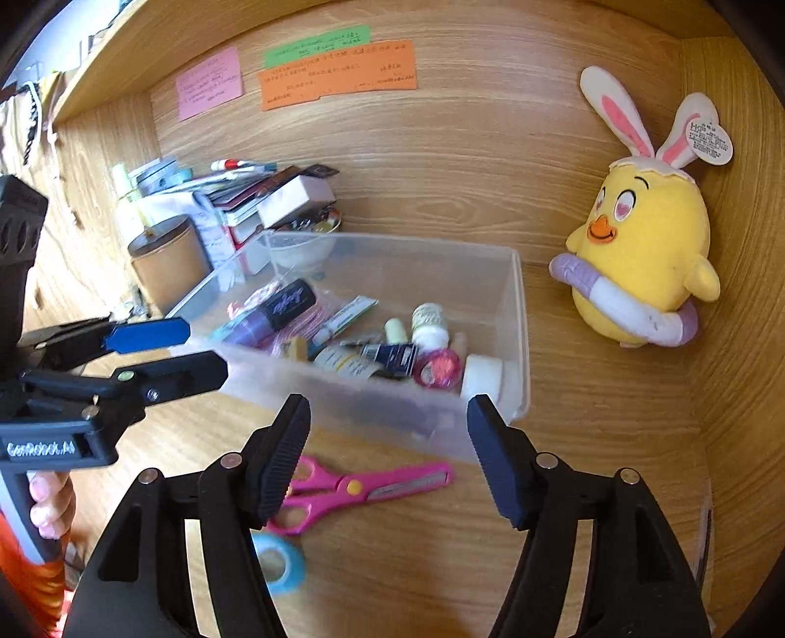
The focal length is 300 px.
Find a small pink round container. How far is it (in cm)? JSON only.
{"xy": [437, 371], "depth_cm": 20.7}
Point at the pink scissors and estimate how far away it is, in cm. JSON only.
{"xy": [380, 486], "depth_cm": 16.8}
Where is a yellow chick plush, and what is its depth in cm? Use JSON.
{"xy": [633, 266], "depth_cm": 17.3}
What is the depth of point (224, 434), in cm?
20.6
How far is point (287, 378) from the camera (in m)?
0.17
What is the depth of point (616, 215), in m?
0.18
